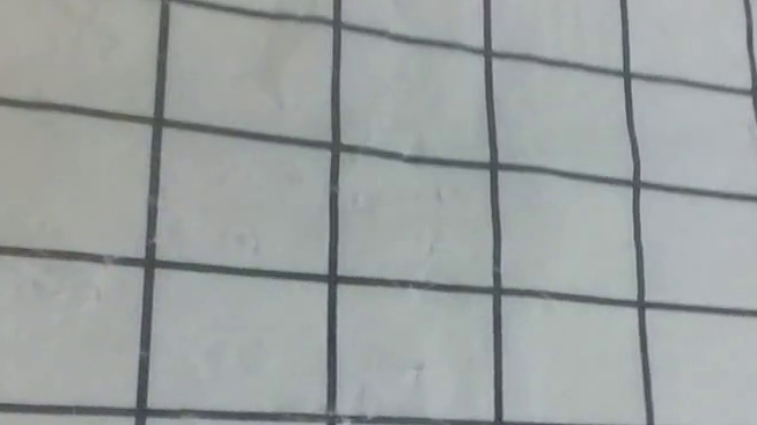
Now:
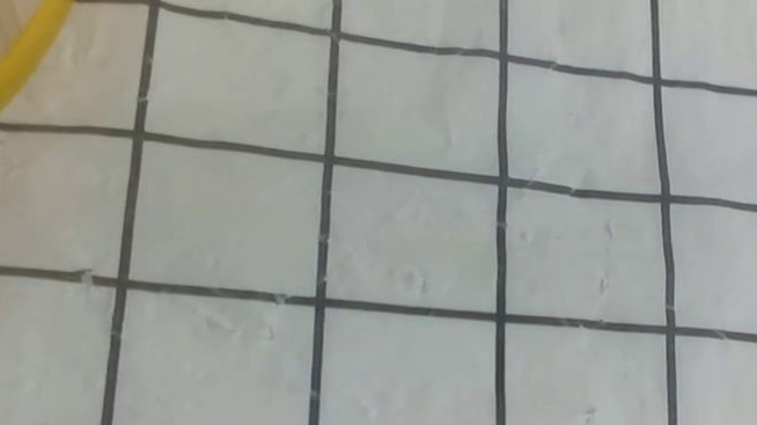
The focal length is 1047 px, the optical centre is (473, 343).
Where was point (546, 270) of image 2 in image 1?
[378, 233]
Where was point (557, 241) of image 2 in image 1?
[388, 205]
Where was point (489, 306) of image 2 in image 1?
[321, 267]
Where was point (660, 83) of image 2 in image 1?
[490, 55]
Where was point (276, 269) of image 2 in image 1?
[104, 230]
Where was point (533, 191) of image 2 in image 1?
[365, 157]
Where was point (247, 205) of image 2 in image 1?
[75, 167]
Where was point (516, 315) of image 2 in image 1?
[348, 276]
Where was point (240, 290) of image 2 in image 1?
[68, 250]
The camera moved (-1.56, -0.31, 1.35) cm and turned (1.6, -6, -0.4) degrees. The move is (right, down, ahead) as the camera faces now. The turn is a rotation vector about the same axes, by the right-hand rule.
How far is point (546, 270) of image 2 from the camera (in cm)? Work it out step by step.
In image 1: (378, 233)
Lens distortion: small
Without the rotation = (378, 233) rotated by (-1.6, 6, 0.4) degrees = (489, 263)
Shift in x = 489 − 546 = -57 px
Pixels from centre = 489 − 473 = 16 px
Depth = (focal length × move right − pixels from centre × move ahead) ÷ shift = (1047 × (-1.56) − 16 × 1.35) ÷ (-57) = (-1633.32 − 21.6) ÷ (-57) = -1654.92 ÷ (-57) = 29.0 cm
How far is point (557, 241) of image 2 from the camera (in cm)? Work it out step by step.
In image 1: (388, 205)
Lens distortion: small
Without the rotation = (388, 205) rotated by (-1.6, 6, 0.4) degrees = (499, 235)
Shift in x = 499 − 557 = -58 px
Pixels from centre = 499 − 473 = 26 px
Depth = (focal length × move right − pixels from centre × move ahead) ÷ shift = (1047 × (-1.56) − 26 × 1.35) ÷ (-58) = (-1633.32 − 35.1) ÷ (-58) = -1668.42 ÷ (-58) = 28.8 cm
